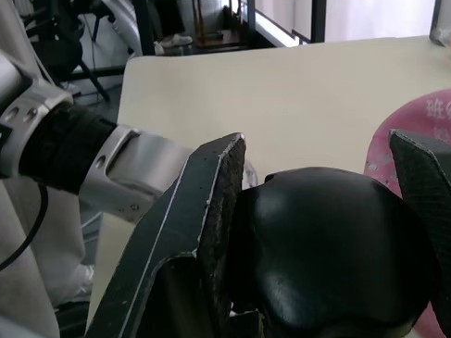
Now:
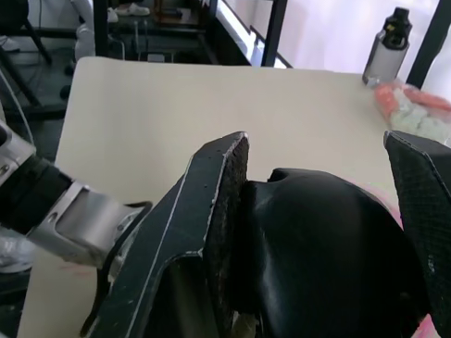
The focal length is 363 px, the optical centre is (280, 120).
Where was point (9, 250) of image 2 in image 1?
[91, 277]
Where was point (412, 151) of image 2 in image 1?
on the gripper
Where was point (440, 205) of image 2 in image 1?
on the gripper
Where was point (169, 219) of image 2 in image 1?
on the gripper
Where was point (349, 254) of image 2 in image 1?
on the gripper
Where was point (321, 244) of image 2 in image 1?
on the gripper
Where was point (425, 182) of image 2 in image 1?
on the gripper
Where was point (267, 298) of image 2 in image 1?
on the gripper
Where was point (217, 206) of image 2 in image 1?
on the gripper
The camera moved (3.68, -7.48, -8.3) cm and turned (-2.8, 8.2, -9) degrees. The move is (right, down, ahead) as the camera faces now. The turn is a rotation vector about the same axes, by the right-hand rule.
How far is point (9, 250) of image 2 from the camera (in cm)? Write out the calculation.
Match in image 1: (91, 277)
Lens distortion: too large to triangulate
Depth ≈ 102.2 cm
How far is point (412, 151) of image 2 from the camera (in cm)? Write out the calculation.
Match in image 1: it moves with the camera, so can't triangulate
Depth ≈ 8.0 cm
